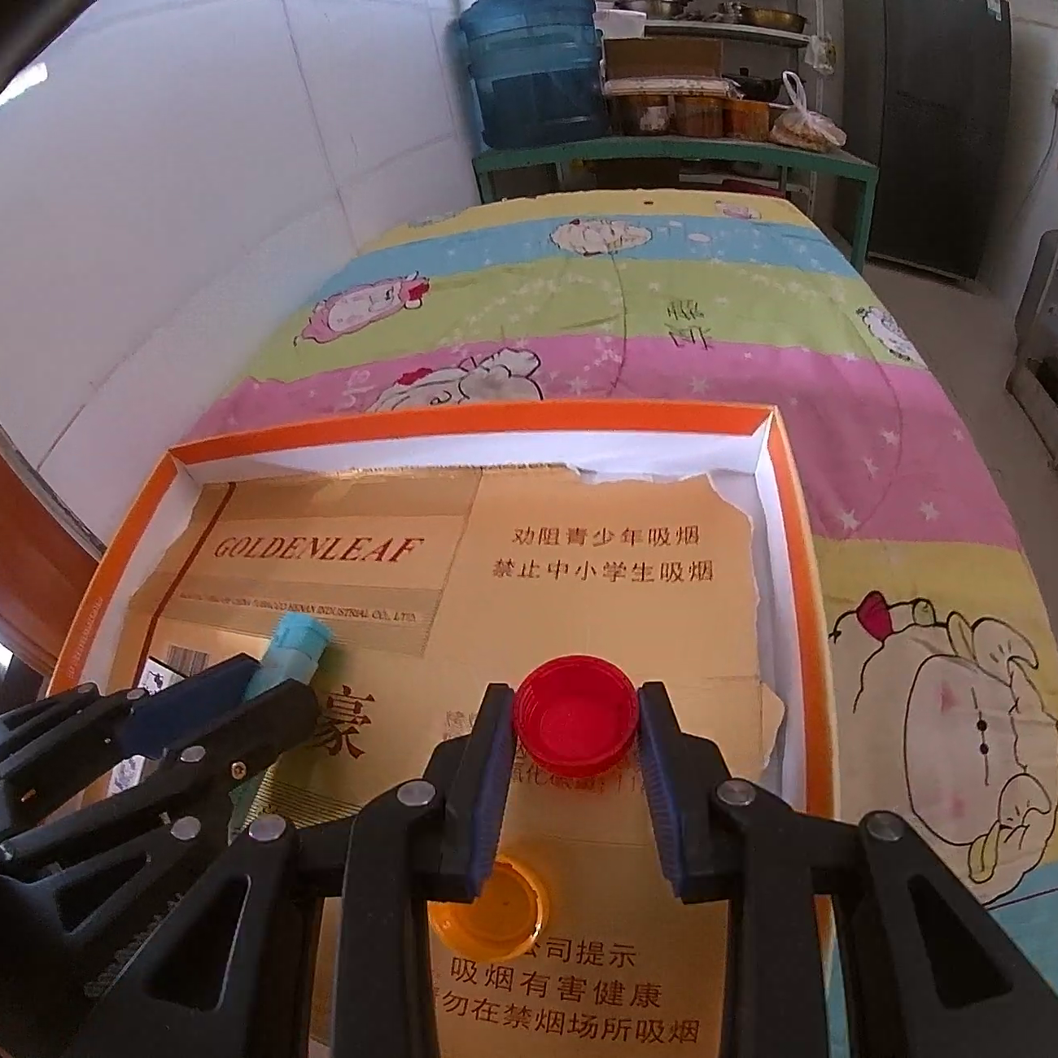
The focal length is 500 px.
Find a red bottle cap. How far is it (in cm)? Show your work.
Position in the image: (576, 725)
Endpoints: (564, 784), (586, 654)
Apparent span = sqrt((586 - 564)**2 + (784 - 654)**2) = 132 px
Physical span ~ 3.3 cm
Distance from the camera = focal length * physical span / apparent span = 500 * 3.3 / 132 = 12.5 cm
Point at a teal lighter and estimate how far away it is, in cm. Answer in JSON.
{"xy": [299, 636], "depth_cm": 14.3}
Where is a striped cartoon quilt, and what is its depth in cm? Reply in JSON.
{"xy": [747, 326], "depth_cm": 25.2}
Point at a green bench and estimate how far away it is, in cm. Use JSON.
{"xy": [692, 146], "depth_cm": 67.9}
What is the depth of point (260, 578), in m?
0.179
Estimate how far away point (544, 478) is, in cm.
19.1
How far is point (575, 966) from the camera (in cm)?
10.0
